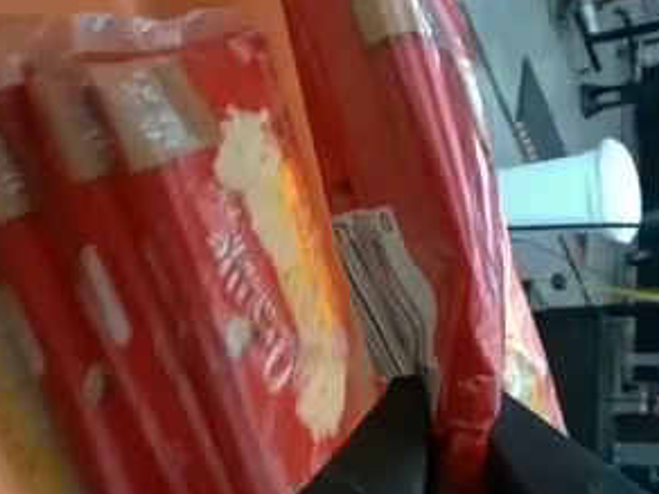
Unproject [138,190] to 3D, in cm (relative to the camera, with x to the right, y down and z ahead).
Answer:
(-4.7, -1.4, 18.7)

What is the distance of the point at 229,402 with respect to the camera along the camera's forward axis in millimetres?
203

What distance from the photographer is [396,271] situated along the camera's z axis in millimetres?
96

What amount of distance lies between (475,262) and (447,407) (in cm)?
1.8

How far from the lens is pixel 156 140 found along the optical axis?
18.7 cm

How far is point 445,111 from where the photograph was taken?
93 millimetres

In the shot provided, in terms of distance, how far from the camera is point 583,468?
0.072 meters

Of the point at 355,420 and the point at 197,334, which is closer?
the point at 197,334

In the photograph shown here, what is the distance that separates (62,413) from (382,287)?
0.145m

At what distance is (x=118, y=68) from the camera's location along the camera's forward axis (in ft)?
0.609

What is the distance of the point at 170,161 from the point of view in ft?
0.622

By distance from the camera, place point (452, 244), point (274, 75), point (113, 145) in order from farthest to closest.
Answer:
point (274, 75) > point (113, 145) > point (452, 244)

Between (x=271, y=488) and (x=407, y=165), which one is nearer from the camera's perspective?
(x=407, y=165)

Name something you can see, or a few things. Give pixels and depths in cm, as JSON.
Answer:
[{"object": "popcorn bag", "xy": [420, 163], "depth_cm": 9.2}]

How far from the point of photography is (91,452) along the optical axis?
211mm

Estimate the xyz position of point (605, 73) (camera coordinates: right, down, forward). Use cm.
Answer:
(163.1, -102.1, 422.8)

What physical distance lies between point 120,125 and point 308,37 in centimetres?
9.4

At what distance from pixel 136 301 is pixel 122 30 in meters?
0.071
